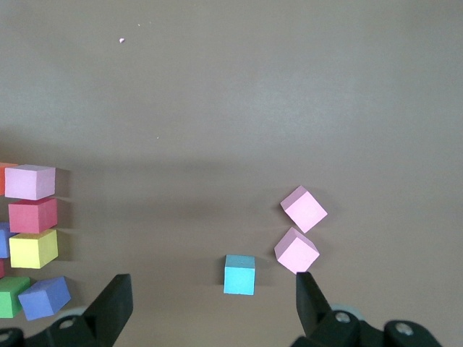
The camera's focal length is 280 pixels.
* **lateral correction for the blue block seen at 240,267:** 29 millimeters right
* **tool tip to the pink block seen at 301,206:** 400 millimeters
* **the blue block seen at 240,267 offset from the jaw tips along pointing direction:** 386 millimeters
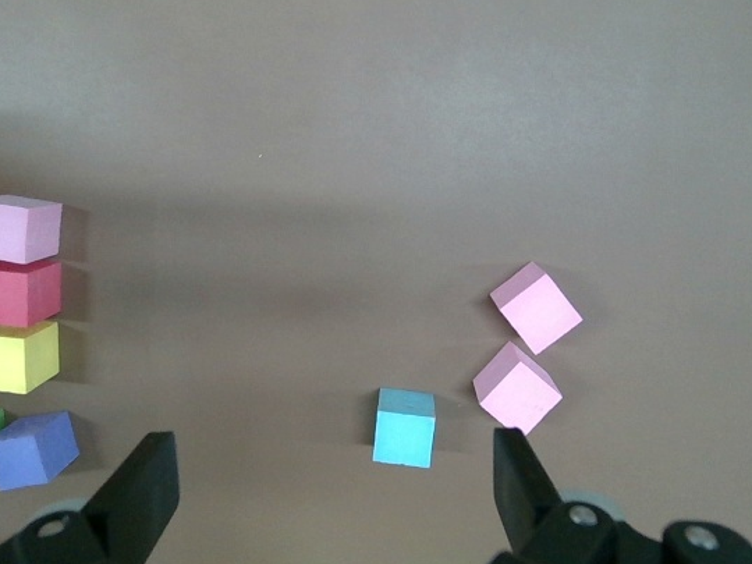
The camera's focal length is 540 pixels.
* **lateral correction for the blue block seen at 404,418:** 48 millimeters right
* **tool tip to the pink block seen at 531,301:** 406 millimeters
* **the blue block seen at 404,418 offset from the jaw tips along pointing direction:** 382 millimeters
